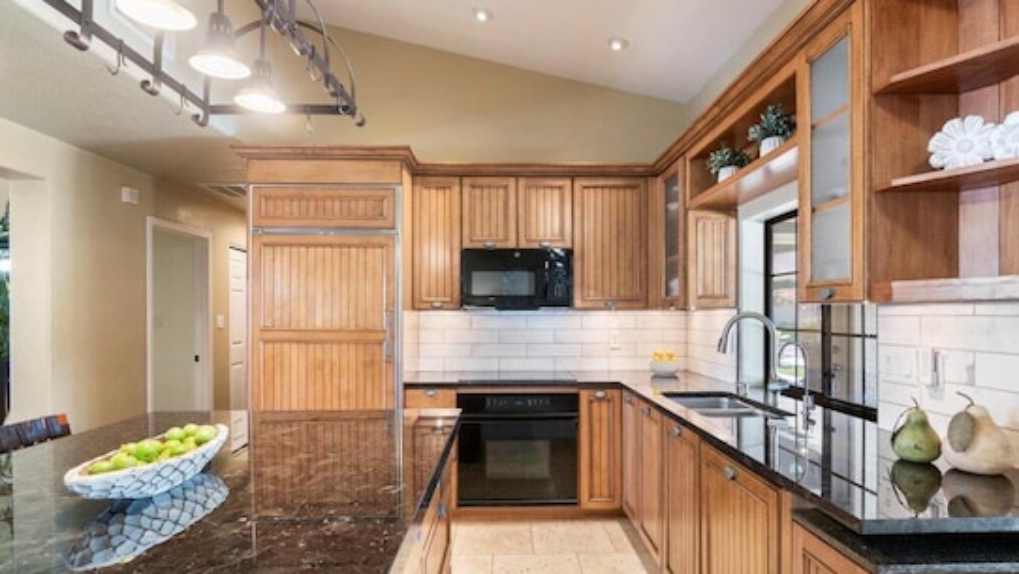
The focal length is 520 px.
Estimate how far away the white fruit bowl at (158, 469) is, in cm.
111.2
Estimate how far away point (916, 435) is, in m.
1.438
